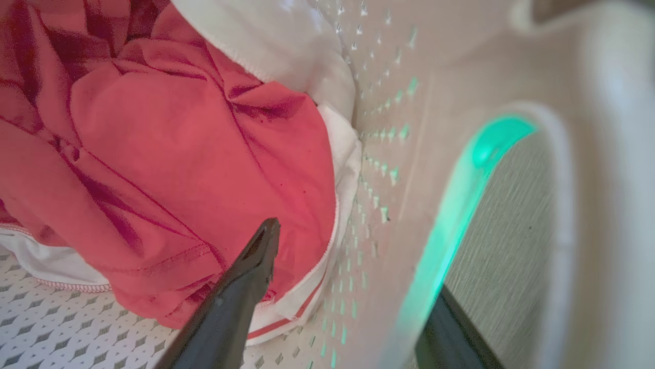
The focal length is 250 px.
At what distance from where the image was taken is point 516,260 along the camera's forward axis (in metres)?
0.186

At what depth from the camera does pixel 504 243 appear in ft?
0.601

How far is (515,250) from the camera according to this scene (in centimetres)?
18.4

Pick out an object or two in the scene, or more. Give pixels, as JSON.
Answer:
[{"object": "wall", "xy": [460, 61]}]

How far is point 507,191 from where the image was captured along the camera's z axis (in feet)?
0.581

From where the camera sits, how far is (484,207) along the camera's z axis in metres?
0.184

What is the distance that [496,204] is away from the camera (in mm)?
180
